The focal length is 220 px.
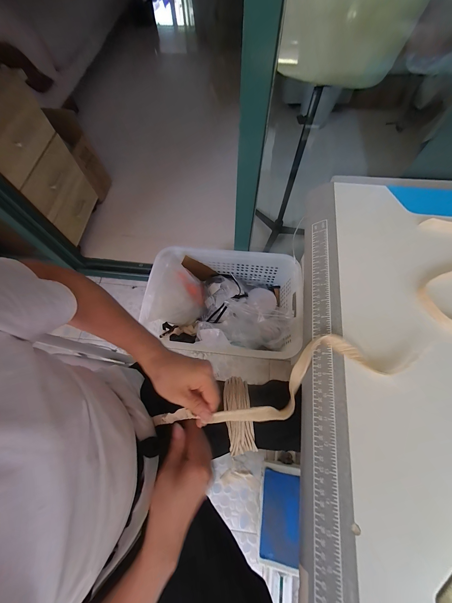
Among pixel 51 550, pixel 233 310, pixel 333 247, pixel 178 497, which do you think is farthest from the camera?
pixel 233 310

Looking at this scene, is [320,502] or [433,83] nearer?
[320,502]

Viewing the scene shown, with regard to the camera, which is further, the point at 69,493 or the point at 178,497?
the point at 178,497

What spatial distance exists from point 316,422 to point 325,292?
16.9 cm

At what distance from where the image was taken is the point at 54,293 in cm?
28.5

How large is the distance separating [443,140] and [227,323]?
84.7 centimetres

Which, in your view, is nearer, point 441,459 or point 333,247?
point 441,459

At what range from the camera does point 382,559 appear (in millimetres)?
229

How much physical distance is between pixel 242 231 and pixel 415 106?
6.047 feet

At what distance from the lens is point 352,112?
162.7 cm

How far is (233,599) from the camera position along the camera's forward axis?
44.0 centimetres

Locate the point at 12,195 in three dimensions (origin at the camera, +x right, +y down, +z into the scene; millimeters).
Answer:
(-815, -406, 853)

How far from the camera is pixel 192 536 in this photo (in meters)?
0.519

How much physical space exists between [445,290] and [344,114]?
1.978 m

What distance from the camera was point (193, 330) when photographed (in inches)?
37.00

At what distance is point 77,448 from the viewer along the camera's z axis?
0.233 metres

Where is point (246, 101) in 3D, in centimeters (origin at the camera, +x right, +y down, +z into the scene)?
(4.2, -39.7, 44.4)

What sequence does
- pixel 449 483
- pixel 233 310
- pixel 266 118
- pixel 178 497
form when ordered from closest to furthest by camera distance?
pixel 449 483, pixel 178 497, pixel 266 118, pixel 233 310

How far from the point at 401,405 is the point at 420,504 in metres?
0.096

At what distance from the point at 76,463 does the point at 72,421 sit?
40mm

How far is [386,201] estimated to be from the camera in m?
0.371

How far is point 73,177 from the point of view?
1.147 m

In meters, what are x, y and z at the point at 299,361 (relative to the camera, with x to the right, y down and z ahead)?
(0.100, 0.081, 0.303)
